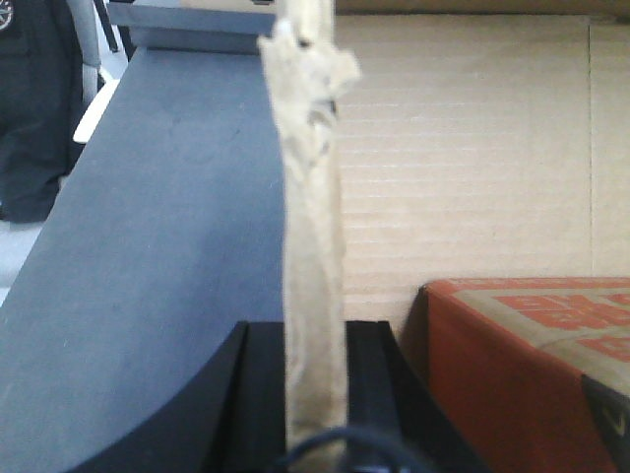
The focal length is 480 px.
**Question:** distance from the spot at [316, 199] to the tan box @ [462, 168], in centimetres?
**Answer:** Somewhere around 21 centimeters.

**Question:** Of the two, the spot at [490, 92] and the spot at [479, 362], which one is farther back?
**Answer:** Looks like the spot at [490, 92].

**Question:** What's the depth of the tan box @ [462, 168] in this frame, in centimetres?
**Answer:** That's 27 centimeters.

